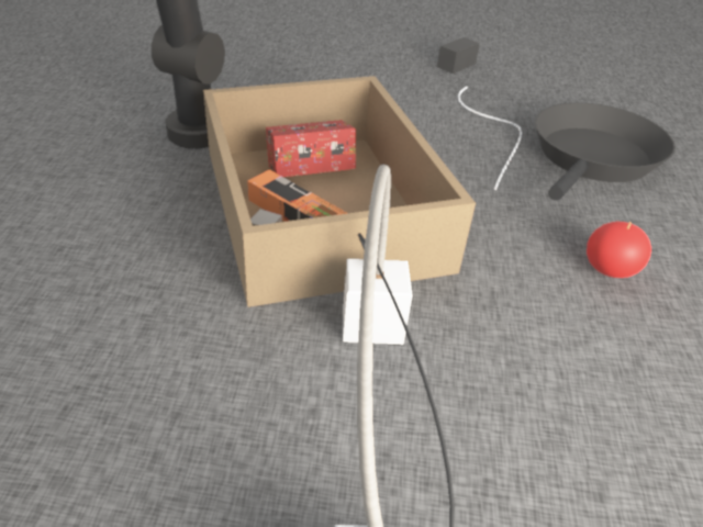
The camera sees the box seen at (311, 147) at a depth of 979 mm.
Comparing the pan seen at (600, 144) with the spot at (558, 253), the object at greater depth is the pan seen at (600, 144).
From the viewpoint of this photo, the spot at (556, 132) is 1200 mm away.
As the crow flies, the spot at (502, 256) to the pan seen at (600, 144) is 425 mm.
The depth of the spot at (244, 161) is 1052 mm.
